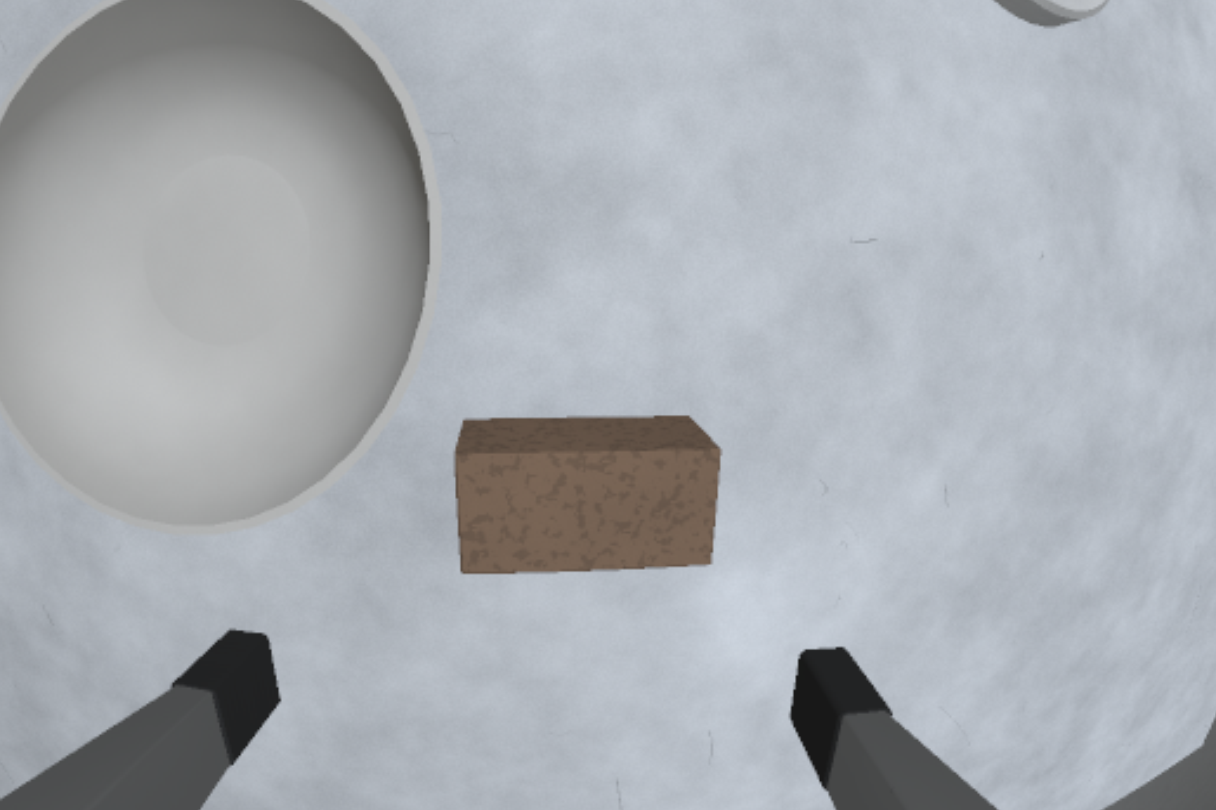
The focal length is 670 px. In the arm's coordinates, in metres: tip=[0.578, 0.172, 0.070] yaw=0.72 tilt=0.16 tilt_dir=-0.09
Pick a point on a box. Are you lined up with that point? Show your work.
Box: pixel (584, 494)
Going straight down, the gripper lands at: (519, 512)
Error right in the picture: about 0.018 m
Error up in the picture: about 0.005 m
Picture right, in the arm's axes = (cos(yaw), sin(yaw)) = (cos(0.72), sin(0.72)) = (0.752, 0.659)
Picture up, in the arm's axes = (-sin(yaw), cos(yaw)) = (-0.659, 0.752)
Move = error right * picture right + error up * picture up = 0.018 * (0.752, 0.659) + 0.005 * (-0.659, 0.752) = (0.010, 0.016) m
Goal = tip + move = (0.578, 0.172) + (0.010, 0.016) = (0.588, 0.188) m
Length of the move = sqrt(0.010^2 + 0.016^2) = 0.019 m
Lined up (within 0.02 m)? 0.019 < 0.02, so yes
